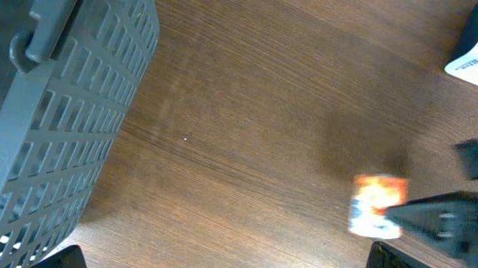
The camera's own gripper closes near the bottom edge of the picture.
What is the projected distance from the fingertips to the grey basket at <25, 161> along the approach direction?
0.103 m
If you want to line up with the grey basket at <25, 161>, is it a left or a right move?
left
